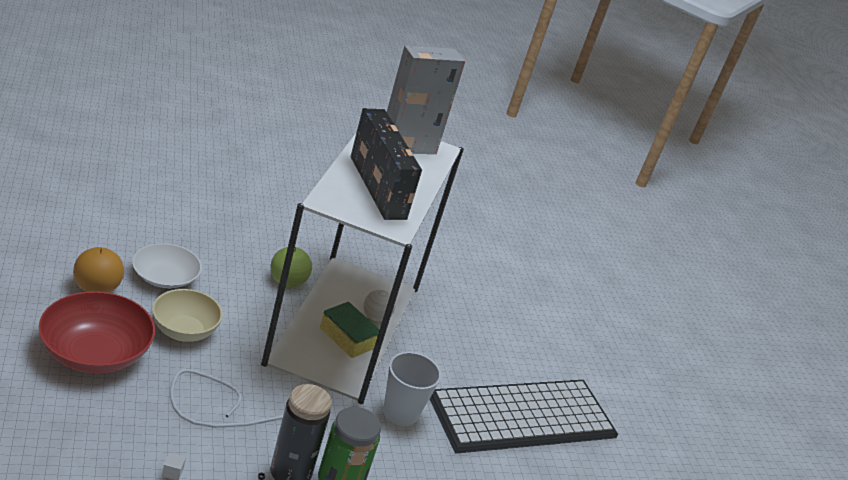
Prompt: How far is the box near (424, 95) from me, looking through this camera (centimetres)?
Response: 159 centimetres from the camera.

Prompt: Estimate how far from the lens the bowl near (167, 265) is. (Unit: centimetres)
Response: Estimated at 175 centimetres.

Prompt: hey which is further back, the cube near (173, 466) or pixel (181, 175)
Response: Pixel (181, 175), by depth.

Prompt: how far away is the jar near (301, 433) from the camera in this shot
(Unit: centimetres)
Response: It's about 137 centimetres away.

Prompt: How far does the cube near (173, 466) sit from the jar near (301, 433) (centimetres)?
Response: Just about 18 centimetres.

